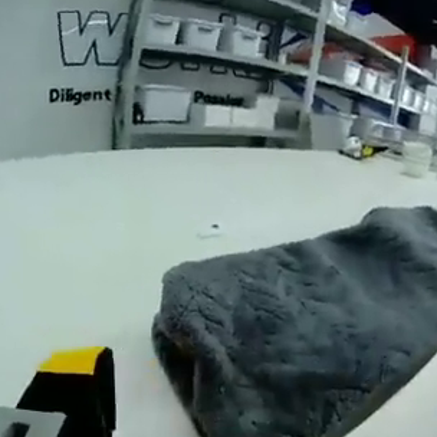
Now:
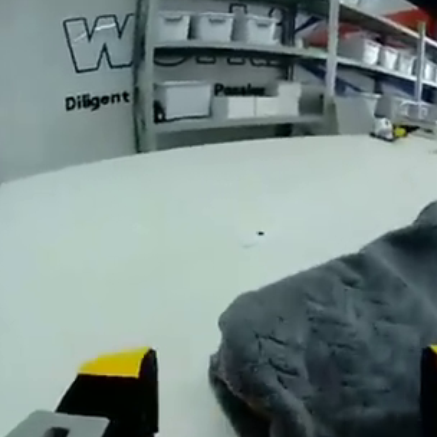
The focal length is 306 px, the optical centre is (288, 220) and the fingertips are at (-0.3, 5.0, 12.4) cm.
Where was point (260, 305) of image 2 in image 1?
[198, 270]
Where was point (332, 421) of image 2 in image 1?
[252, 373]
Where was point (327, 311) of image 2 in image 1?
[257, 283]
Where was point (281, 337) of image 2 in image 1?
[212, 292]
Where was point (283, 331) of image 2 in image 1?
[215, 288]
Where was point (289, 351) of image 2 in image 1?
[218, 306]
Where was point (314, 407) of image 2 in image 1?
[236, 357]
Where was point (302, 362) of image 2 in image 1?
[229, 318]
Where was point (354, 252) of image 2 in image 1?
[294, 241]
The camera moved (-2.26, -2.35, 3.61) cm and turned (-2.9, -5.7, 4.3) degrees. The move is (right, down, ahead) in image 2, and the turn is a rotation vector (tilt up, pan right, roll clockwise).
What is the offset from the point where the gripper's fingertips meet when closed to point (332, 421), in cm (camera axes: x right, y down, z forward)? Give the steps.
Same point in image 1: (252, 373)
Lens distortion: too large to triangulate
Depth ≈ 13.6 cm
Right of the camera ≈ 2.4 cm
Down from the camera ≈ 10.7 cm
From the fingertips = (right, down, depth) - fingertips = (2.4, 10.7, 13.6) - (-0.3, 5.0, 12.4) = (2.7, 5.7, 1.2) cm
Is that point where the fingertips would close? no
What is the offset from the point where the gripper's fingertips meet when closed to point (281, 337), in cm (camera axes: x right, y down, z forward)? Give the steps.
Same point in image 1: (212, 292)
Lens distortion: small
Without the rotation = (212, 292) rotated by (2.9, 5.7, -4.3) degrees = (249, 279)
Shift in y = 279 - 337 = -58 px
Pixels from centre = 279 - 220 = 59 px
Depth = (focal length × move down - pixels from centre × move ahead) / shift = (306 × (-2.35) - 59 × 3.61) / (-58) = (-719.1 - 212.99) / (-58) = -932.09 / (-58) = 16.1 cm
Right of the camera ≈ -0.4 cm
Down from the camera ≈ 6.5 cm
From the fingertips = (right, down, depth) - fingertips = (-0.4, 6.5, 16.1) - (-0.3, 5.0, 12.4) = (-0.1, 1.5, 3.7) cm
Is that point where the fingertips would close? no
